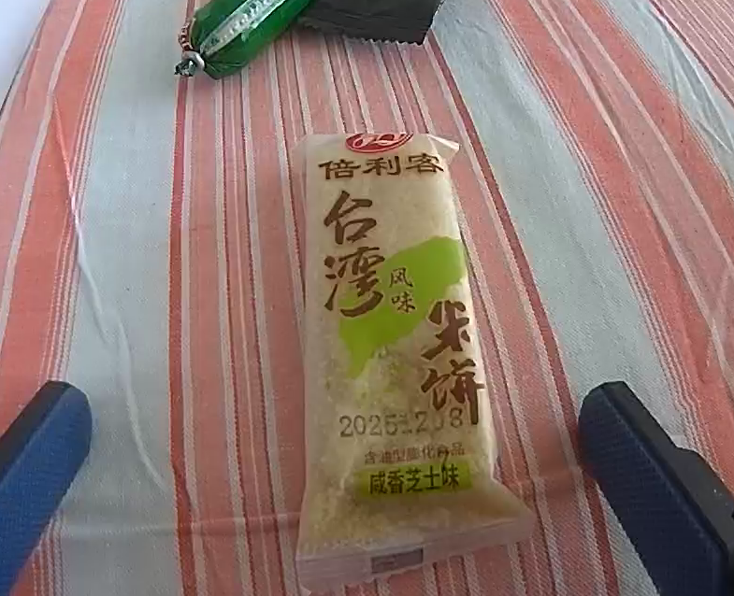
Question: Tell me if the spot at (550, 515) is beyond 6 centimeters from the camera.
Answer: yep

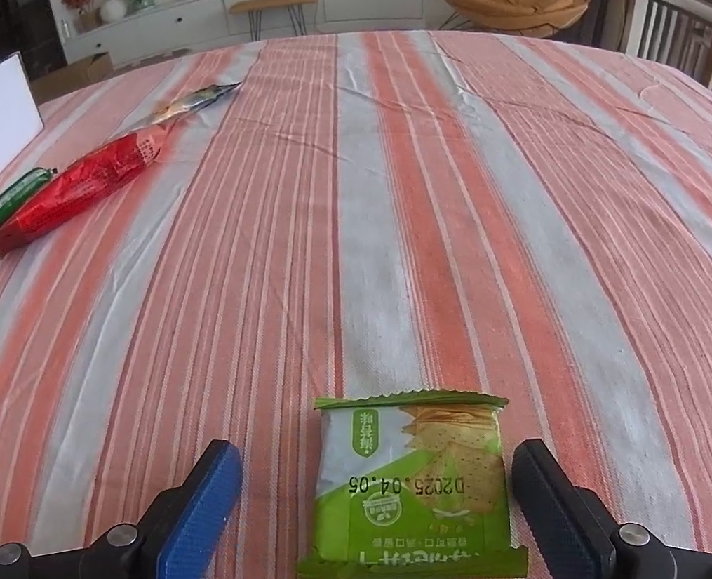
Question: Tell me if the spot at (588, 475) is beyond 4.9 centimeters from the camera.
Answer: yep

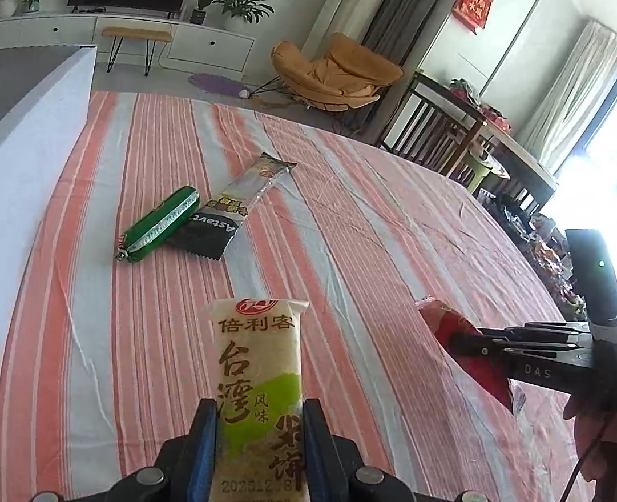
Question: Tell me if the spot at (331, 121) is beyond 100 centimeters from the camera.
Answer: yep

